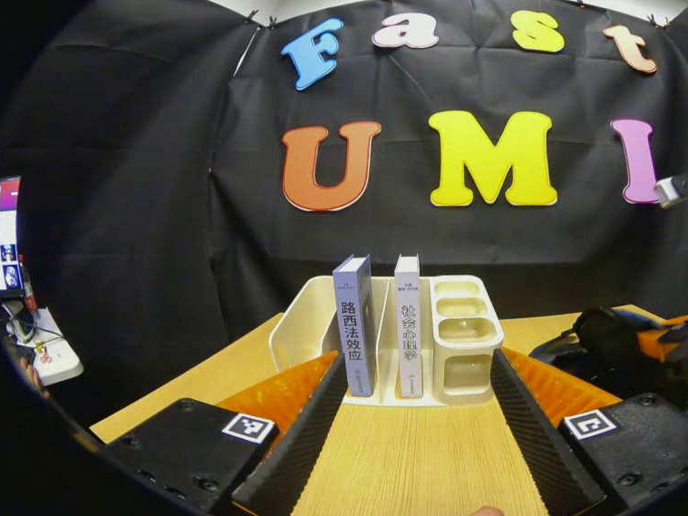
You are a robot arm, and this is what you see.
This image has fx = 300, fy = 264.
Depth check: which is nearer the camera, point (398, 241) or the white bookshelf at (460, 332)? the white bookshelf at (460, 332)
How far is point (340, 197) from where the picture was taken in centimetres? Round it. about 77 cm
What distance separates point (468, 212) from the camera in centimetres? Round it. about 67 cm
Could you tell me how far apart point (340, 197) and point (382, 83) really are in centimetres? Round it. about 41 cm
